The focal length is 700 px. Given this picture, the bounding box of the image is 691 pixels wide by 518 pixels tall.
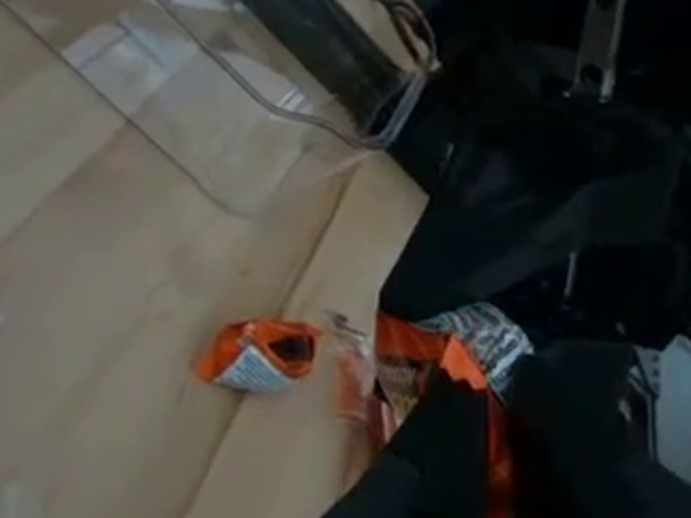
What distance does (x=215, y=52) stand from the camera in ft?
1.571

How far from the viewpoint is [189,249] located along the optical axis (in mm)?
396

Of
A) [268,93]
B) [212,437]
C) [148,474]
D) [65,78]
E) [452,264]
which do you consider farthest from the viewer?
[268,93]

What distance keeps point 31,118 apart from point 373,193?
0.817ft

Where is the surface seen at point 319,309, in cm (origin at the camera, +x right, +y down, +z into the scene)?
(-1.5, 3.2, 44.6)

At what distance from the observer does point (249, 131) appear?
470 mm

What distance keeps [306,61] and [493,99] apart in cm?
37.7

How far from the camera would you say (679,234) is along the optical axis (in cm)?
18.9

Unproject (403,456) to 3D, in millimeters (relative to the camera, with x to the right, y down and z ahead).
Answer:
(6, 21, 72)

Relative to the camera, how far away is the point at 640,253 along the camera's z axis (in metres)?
0.195

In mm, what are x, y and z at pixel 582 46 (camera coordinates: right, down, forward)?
(62, -56, 178)

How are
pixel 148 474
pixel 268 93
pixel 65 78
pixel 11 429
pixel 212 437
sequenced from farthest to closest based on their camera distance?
pixel 268 93 → pixel 65 78 → pixel 212 437 → pixel 148 474 → pixel 11 429

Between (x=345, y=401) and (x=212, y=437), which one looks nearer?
(x=212, y=437)

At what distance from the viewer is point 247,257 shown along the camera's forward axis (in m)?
0.422

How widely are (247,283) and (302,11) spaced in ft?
0.772

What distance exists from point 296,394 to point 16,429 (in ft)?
0.496

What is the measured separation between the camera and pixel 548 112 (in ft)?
0.575

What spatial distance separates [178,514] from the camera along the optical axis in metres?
0.327

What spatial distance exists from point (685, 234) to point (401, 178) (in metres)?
0.386

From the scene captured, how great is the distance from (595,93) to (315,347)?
0.270m

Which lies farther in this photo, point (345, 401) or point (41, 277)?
point (345, 401)

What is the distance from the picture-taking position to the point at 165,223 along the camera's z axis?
0.392 meters

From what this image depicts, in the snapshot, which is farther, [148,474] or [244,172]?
[244,172]
